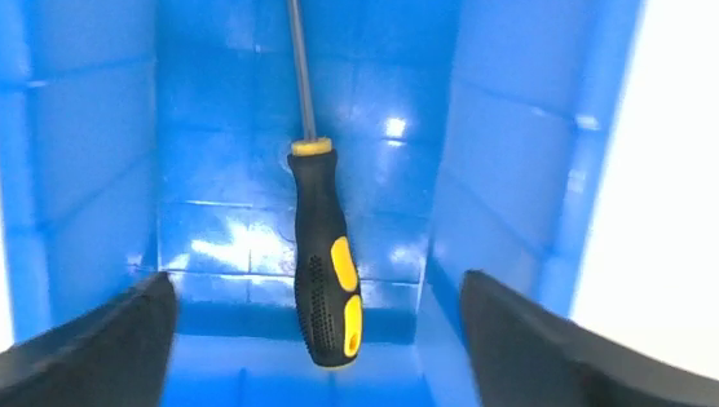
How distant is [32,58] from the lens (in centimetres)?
12.5

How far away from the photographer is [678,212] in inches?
10.78

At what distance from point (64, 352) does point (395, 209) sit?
0.594ft

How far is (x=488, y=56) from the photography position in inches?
8.13

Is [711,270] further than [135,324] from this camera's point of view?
Yes

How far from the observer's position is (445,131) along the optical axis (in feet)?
0.809

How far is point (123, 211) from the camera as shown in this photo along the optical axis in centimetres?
19.6

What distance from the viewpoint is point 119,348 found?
0.103 meters

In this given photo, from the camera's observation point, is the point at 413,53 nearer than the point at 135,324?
No

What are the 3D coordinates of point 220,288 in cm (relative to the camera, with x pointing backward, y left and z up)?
(-25.7, 6.5, -4.0)

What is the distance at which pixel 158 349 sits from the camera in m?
0.128

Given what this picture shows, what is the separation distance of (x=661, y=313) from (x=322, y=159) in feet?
0.634

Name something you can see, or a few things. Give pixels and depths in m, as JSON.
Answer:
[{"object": "screwdriver", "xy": [325, 253], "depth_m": 0.235}]

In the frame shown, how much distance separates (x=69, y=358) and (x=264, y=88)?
6.51 inches

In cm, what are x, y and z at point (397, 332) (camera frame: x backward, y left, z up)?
(-27.1, -1.8, -6.3)

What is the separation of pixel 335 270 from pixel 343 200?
3.4 centimetres

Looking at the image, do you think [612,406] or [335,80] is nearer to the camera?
[612,406]

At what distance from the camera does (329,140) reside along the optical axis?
23.4cm
